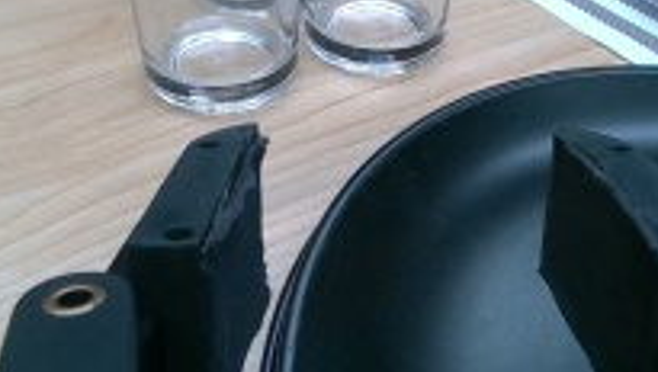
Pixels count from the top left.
depth at the spot at pixel (x=495, y=33): 0.293 m
distance camera to the spot at pixel (x=473, y=123): 0.193 m
the spot at pixel (x=97, y=4) depth estimate: 0.301 m
dist the spot at pixel (x=473, y=123) to the spot at pixel (x=97, y=4): 0.188 m
the spot at pixel (x=354, y=139) distance from lens: 0.239 m
the spot at pixel (x=617, y=335) or the spot at pixel (x=357, y=36) in front: the spot at pixel (x=617, y=335)
